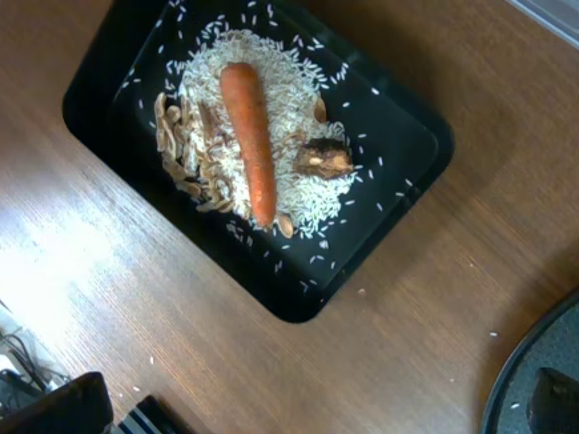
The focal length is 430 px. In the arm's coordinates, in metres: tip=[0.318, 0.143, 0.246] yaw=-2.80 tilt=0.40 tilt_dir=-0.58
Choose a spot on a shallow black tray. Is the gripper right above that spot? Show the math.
Shallow black tray: pixel (123, 75)
Going straight down, the gripper lands at: (402, 240)
Error right in the picture ≈ -0.242 m
Error up in the picture ≈ 0.134 m
Picture right, in the arm's axes = (cos(yaw), sin(yaw)) = (cos(-2.80), sin(-2.80)) = (-0.942, -0.335)
Picture up, in the arm's axes = (-sin(yaw), cos(yaw)) = (0.335, -0.942)
Move = error right * picture right + error up * picture up = -0.242 * (-0.942, -0.335) + 0.134 * (0.335, -0.942) = (0.273, -0.045) m
Target = tip + move = (0.318, 0.143) + (0.273, -0.045) = (0.591, 0.098) m
Length of the move = sqrt(0.273^2 + (-0.045)^2) = 0.277 m
Lined up (within 0.02 m)? 0.277 >= 0.02, so no
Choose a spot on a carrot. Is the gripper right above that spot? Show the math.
Carrot: pixel (240, 85)
Going straight down, the gripper lands at: (402, 240)
Error right in the picture ≈ -0.119 m
Error up in the picture ≈ 0.115 m
Picture right, in the arm's axes = (cos(yaw), sin(yaw)) = (cos(-2.80), sin(-2.80)) = (-0.942, -0.335)
Picture up, in the arm's axes = (-sin(yaw), cos(yaw)) = (0.335, -0.942)
Move = error right * picture right + error up * picture up = -0.119 * (-0.942, -0.335) + 0.115 * (0.335, -0.942) = (0.151, -0.068) m
Target = tip + move = (0.318, 0.143) + (0.151, -0.068) = (0.469, 0.075) m
Length of the move = sqrt(0.151^2 + (-0.068)^2) = 0.166 m
Lined up (within 0.02 m)? 0.166 >= 0.02, so no
